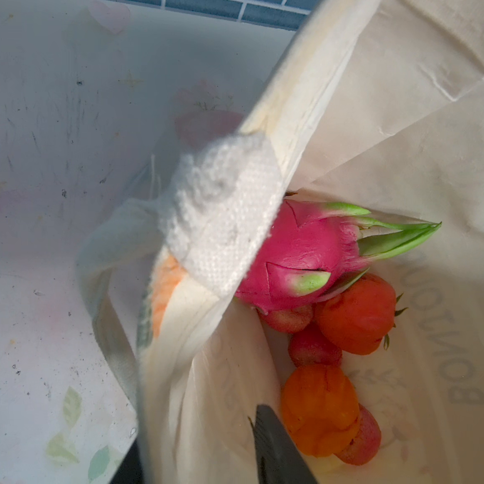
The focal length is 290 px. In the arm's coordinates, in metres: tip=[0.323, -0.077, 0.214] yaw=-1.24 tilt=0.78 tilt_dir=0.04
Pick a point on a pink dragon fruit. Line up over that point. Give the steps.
Pink dragon fruit: pixel (296, 258)
Going straight down, the gripper lands at: (154, 363)
Gap right in the image ≈ 0.072 m
Gap up in the image ≈ 0.068 m
Image right, in the arm's axes = (cos(yaw), sin(yaw)) = (cos(-1.24), sin(-1.24)) = (0.325, -0.946)
Image up, in the arm's axes = (-sin(yaw), cos(yaw)) = (0.946, 0.325)
Move = gap right × image right + gap up × image up = 0.072 × (0.325, -0.946) + 0.068 × (0.946, 0.325) = (0.088, -0.046) m
Target = tip + move = (0.323, -0.077) + (0.088, -0.046) = (0.411, -0.123) m
Length of the move = √(0.088² + (-0.046)²) = 0.099 m
Lined up already (within 0.02 m)? 0.099 ≥ 0.02, so no
